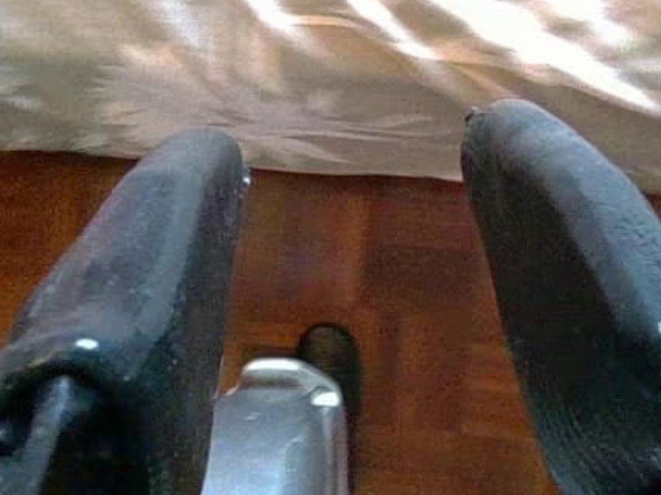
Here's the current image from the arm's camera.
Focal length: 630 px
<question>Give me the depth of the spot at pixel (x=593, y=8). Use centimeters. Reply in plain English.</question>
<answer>The z-distance from the camera to the spot at pixel (x=593, y=8) is 28.0 cm.</answer>
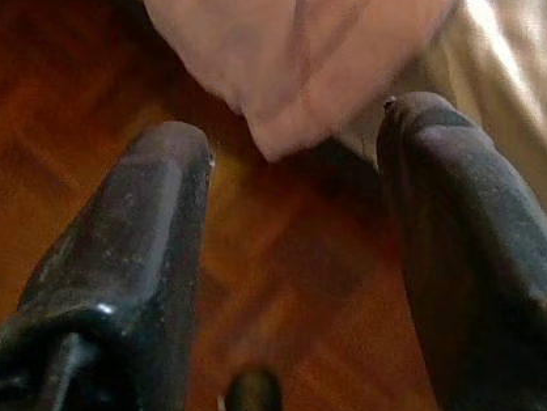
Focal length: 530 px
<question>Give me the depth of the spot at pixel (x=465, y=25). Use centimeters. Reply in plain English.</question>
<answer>The z-distance from the camera to the spot at pixel (x=465, y=25) is 34.2 cm.</answer>
